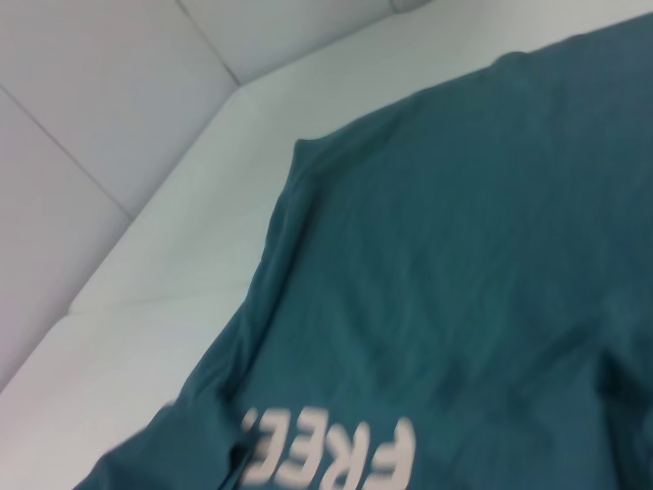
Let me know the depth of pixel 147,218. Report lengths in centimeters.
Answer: 104.6 cm
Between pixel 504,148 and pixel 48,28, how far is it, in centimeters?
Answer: 81.4 cm
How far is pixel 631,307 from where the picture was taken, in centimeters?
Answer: 36.4 cm
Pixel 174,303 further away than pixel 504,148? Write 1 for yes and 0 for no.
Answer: 1
